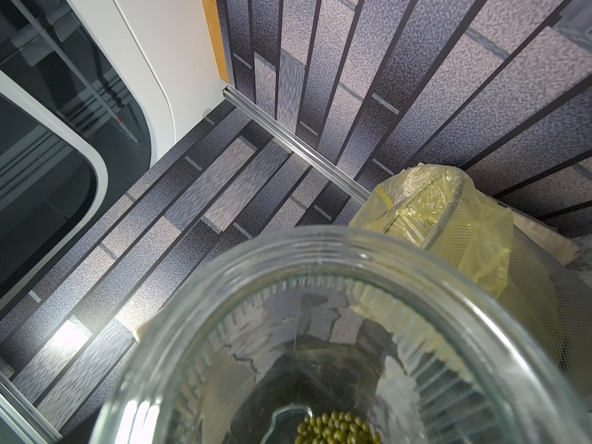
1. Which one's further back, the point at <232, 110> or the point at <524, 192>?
My answer is the point at <232, 110>.
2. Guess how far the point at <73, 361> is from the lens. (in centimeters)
The point at <73, 361> sits about 65.0 cm away.
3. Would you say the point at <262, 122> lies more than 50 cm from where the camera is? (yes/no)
Yes
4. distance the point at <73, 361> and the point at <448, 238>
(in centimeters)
~91.1 cm
